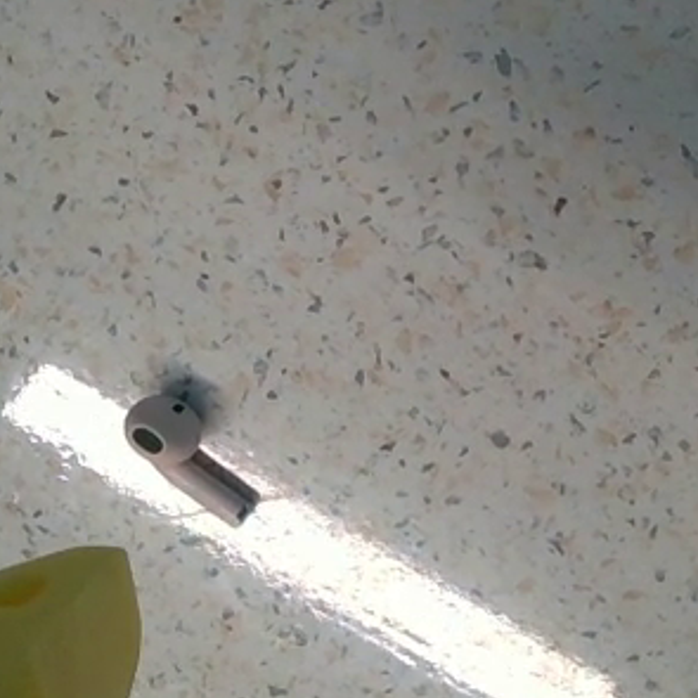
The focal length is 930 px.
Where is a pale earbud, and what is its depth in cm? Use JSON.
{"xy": [164, 429], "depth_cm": 18.2}
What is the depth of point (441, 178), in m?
0.182
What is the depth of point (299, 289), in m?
0.189
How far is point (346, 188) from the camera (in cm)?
18.5
